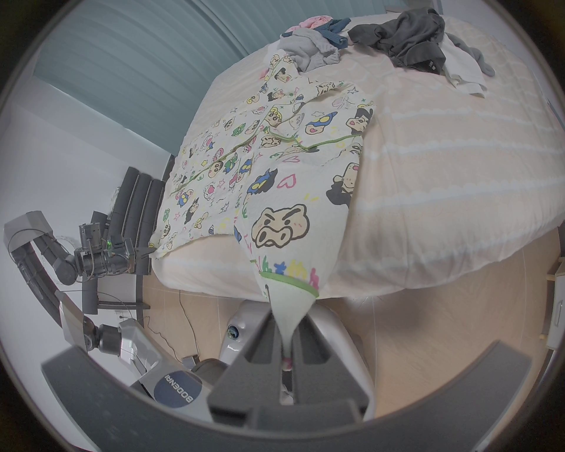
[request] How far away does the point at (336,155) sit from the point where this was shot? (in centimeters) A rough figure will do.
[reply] About 16 centimeters.
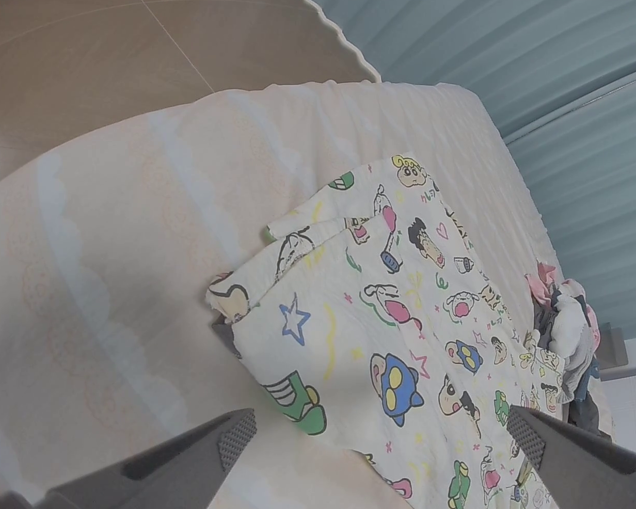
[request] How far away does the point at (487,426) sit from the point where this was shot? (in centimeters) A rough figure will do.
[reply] About 22 centimeters.
